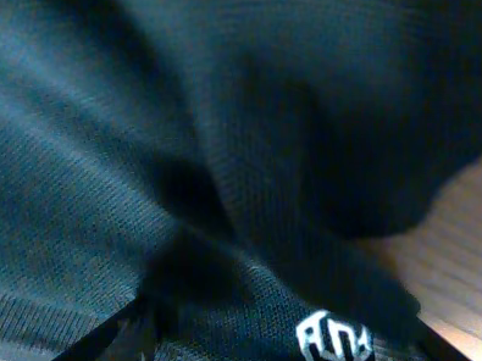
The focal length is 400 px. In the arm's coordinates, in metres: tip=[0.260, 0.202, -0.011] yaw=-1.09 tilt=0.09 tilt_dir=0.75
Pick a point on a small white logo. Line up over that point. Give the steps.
Small white logo: pixel (328, 342)
Spot straight below the gripper: (266, 330)
Offset right in the image ≈ 0.014 m
Offset up in the image ≈ -0.001 m
Image right, in the arm's axes = (cos(yaw), sin(yaw)) = (cos(-1.09), sin(-1.09)) = (0.462, -0.887)
Image up, in the arm's axes = (-sin(yaw), cos(yaw)) = (0.887, 0.462)
Move = offset right × image right + offset up × image up = 0.014 × (0.462, -0.887) + (-0.001) × (0.887, 0.462) = (0.006, -0.013) m
New position = tip + move = (0.260, 0.202) + (0.006, -0.013) = (0.266, 0.189) m
Distance to move = √(0.006² + (-0.013)²) = 0.014 m
Lined up already (within 0.02 m)? 0.014 < 0.02, so yes
